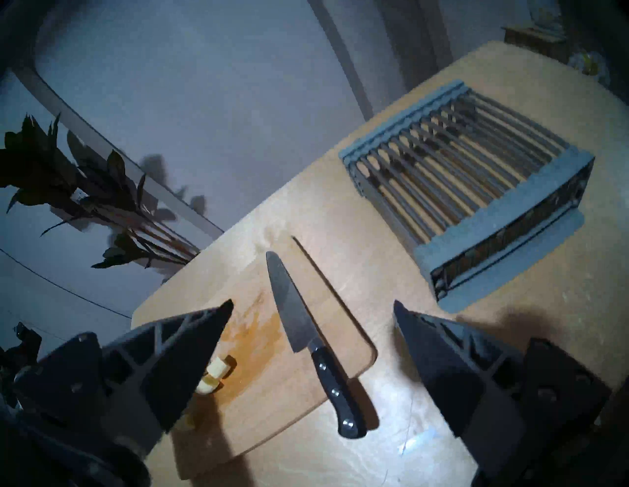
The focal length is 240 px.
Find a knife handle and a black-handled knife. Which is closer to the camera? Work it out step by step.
Knife handle: pixel (352, 428), depth: about 21.2 cm
Black-handled knife: pixel (300, 328), depth: about 31.3 cm
Comparison: 21.2 < 31.3
Closer: knife handle
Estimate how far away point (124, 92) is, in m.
1.053
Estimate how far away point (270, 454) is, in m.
0.261
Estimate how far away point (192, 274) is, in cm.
53.7
